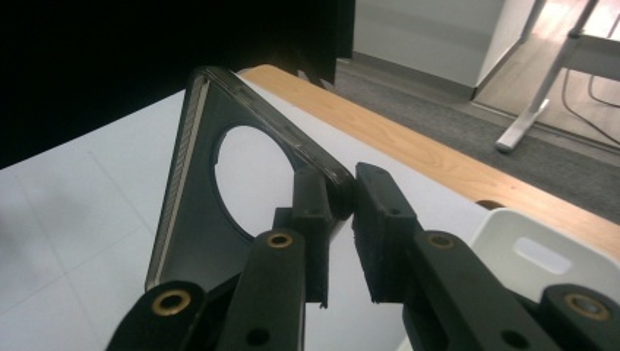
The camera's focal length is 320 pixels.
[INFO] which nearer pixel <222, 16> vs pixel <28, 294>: Pixel <28, 294>.
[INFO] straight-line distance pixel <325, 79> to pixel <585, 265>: 143 cm.
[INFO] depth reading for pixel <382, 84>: 178 cm.
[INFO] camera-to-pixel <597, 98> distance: 160 cm.
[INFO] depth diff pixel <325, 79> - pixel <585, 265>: 132 cm.
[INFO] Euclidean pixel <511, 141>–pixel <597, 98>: 69 cm.
